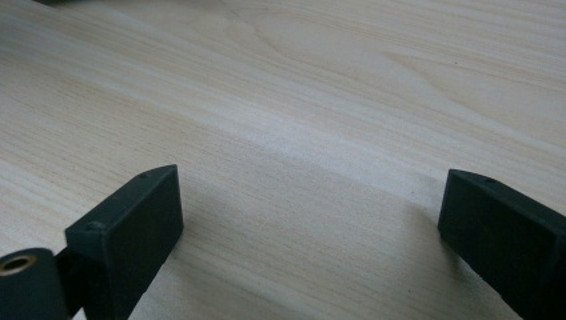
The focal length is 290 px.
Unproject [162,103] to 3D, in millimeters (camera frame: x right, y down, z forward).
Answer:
(-33, -16, 80)

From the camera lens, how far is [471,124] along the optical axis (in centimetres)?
7.7

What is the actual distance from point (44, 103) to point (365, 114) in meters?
0.089

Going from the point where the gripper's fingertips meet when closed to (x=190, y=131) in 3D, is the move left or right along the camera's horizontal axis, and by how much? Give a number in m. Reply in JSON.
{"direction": "left", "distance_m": 0.033}

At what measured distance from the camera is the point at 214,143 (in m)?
0.074

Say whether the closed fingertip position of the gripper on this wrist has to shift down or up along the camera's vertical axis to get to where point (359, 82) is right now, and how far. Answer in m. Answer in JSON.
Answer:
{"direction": "up", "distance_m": 0.029}

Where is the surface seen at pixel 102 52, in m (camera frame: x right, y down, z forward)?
(-0.057, -0.034, 0.090)

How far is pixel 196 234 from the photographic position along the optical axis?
6.3cm

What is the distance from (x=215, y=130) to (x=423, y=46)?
7.0 centimetres

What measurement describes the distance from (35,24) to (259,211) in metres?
0.101

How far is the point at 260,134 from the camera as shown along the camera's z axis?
0.075 meters

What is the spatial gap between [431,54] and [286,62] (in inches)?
1.79

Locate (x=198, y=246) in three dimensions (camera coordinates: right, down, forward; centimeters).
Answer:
(-1.8, 1.8, 6.2)

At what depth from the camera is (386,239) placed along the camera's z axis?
62 millimetres

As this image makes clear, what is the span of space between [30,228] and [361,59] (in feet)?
0.313

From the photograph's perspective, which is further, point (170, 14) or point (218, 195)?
point (170, 14)

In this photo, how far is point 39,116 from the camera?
0.078 metres

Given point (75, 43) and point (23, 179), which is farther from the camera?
point (75, 43)

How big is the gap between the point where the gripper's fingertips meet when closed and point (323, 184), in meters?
0.044

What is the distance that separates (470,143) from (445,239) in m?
0.029

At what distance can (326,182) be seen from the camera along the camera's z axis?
6.9cm

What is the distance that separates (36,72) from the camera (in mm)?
86

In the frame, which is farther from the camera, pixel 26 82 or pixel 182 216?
pixel 26 82

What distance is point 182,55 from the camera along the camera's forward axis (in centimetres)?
9.0

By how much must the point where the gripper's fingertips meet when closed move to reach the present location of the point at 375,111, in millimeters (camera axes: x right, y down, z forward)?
(17, -20, -33)
